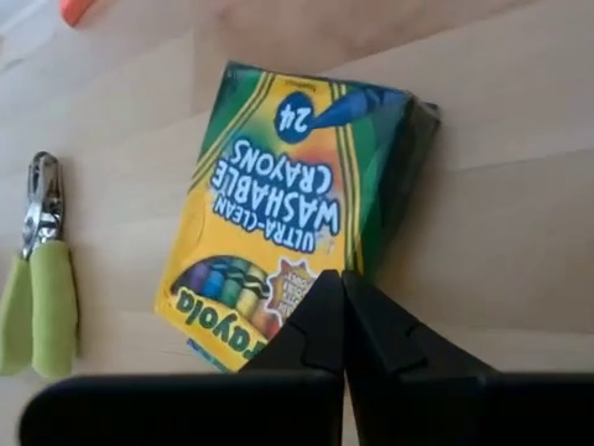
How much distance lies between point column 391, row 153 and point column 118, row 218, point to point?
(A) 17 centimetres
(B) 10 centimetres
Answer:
A
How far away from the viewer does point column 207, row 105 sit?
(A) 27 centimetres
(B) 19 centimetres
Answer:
B
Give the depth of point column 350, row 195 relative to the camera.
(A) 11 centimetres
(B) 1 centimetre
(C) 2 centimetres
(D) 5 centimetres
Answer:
A
